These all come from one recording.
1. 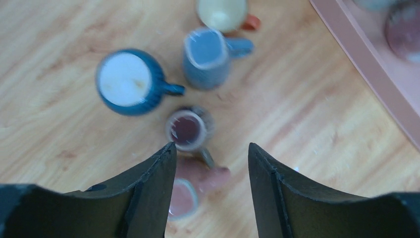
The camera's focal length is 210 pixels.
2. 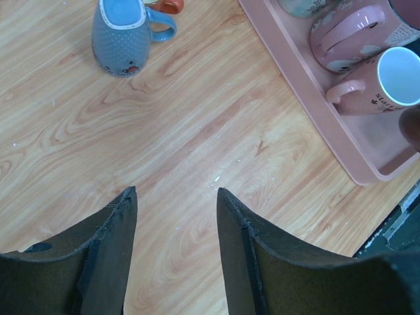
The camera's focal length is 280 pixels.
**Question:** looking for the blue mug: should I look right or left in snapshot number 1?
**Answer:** Left

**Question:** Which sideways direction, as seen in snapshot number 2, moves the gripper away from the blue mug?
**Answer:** Right

